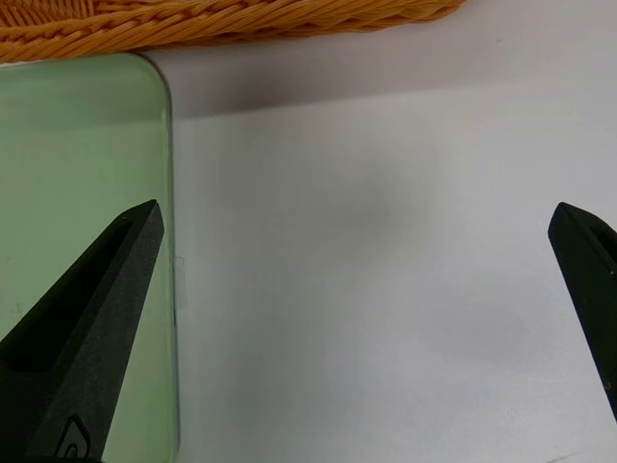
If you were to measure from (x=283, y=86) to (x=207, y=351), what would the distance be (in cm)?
16.4

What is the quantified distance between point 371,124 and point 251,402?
175 mm

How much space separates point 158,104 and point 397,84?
14.8 centimetres

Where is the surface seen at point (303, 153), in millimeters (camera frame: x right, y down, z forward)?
(-3, -46, 300)

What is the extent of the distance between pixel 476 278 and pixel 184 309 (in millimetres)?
169

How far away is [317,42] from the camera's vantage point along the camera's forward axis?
307 millimetres

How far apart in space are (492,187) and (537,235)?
0.115ft

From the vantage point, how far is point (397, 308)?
28.0 cm

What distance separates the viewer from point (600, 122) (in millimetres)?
272

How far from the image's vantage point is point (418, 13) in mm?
274

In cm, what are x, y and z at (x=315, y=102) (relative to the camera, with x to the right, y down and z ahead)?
(0.5, -7.7, 30.2)

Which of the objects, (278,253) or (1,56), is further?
(278,253)

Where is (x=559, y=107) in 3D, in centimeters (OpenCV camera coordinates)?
(13.8, -6.8, 27.7)

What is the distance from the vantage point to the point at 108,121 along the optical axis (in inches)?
12.72

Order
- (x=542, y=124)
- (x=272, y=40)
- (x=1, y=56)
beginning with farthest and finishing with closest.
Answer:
(x=272, y=40) > (x=542, y=124) > (x=1, y=56)

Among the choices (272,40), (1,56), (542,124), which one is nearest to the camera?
(1,56)

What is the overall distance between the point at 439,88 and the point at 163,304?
0.673ft

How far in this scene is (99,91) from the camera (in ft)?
1.07

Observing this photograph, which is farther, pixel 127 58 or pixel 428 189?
pixel 127 58

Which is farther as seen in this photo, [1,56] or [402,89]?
[402,89]

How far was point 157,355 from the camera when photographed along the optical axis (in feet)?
0.98

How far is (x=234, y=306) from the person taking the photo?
29.7cm

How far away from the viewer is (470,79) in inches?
11.31
